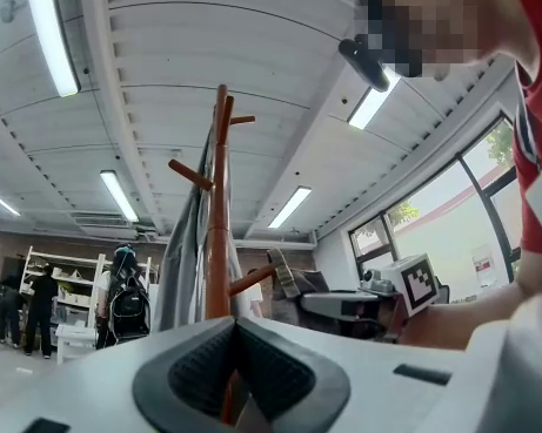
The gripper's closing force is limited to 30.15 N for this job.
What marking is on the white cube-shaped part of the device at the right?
A black-and-white square marker pattern

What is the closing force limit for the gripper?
The gripper's closing force is limited to 30.15 N.

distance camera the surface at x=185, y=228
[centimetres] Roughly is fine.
about 24 cm

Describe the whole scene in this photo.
This is a low, wide-angle view of a large indoor room with a white ceiling and long lights. A wooden coat rack with grey fabric hanging on it stands near the middle, and a person in red is close by on the right with a gripper device. Other people and shelves can be seen in the background on the left.

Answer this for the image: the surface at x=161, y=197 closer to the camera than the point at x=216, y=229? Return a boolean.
false

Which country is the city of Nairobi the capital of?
Nairobi is the capital of Kenya.

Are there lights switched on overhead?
Yes, several long ceiling lights are on.

